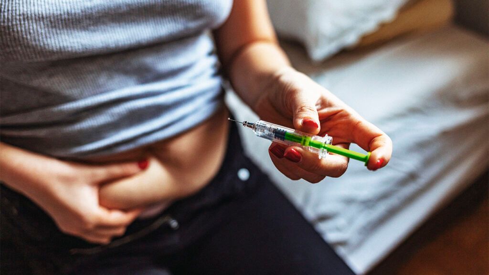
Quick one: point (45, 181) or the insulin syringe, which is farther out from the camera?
point (45, 181)
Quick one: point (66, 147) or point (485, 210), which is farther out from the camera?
point (66, 147)
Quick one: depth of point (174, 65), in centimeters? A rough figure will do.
60cm
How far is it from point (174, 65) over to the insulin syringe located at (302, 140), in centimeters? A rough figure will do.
21cm
